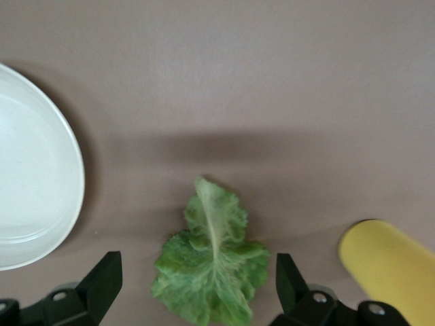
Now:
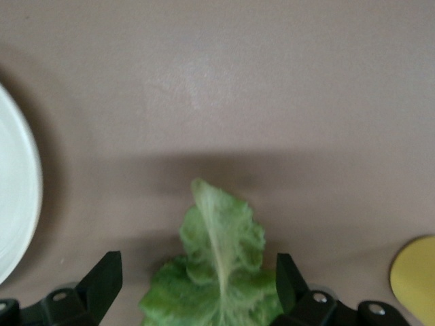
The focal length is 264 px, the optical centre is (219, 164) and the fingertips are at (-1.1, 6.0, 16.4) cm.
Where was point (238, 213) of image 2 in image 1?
[228, 201]
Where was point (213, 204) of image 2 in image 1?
[209, 195]
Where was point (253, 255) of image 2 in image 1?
[238, 231]
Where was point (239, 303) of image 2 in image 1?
[227, 265]
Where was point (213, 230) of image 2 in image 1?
[209, 213]
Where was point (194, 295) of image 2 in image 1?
[194, 259]
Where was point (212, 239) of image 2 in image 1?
[208, 219]
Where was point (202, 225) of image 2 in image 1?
[201, 209]
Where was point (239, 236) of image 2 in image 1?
[228, 217]
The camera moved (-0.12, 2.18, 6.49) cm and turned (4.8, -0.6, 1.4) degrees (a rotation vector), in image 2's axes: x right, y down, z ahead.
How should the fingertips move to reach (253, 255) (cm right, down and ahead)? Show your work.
Match in image 1: (238, 231)
Lens distortion: small
With the camera's turn undone = (238, 231) rotated by (-4.8, 0.6, -1.4) degrees = (243, 255)
Disparity in x = 243 - 253 = -10 px
Pixels from centre = 243 - 219 = 24 px
Depth = (focal length * move right - pixels from centre * move ahead) / disparity = (264 * (-0.12) - 24 * 6.49) / (-10) = (-31.68 - 155.76) / (-10) = -187.44 / (-10) = 18.7 cm
Right of the camera = (x - centre x) * depth / focal length = (253 - 219) * 18.7 / 264 = 2.4 cm
Down from the camera = (y - centre y) * depth / focal length = (255 - 164) * 18.7 / 264 = 6.4 cm
From the fingertips = (right, down, depth) - fingertips = (2.4, 6.4, 18.7) - (-1.1, 6.0, 16.4) = (3.5, 0.4, 2.3) cm
Between the fingers? no
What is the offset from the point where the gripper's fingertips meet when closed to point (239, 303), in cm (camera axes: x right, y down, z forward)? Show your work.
Match in image 1: (227, 265)
Lens distortion: small, but there's too little parallax to triangulate reliably
Depth ~ 18.9 cm
Right of the camera ~ 1.5 cm
Down from the camera ~ 10.1 cm
From the fingertips = (right, down, depth) - fingertips = (1.5, 10.1, 18.9) - (-1.1, 6.0, 16.4) = (2.6, 4.1, 2.5) cm
Between the fingers? no
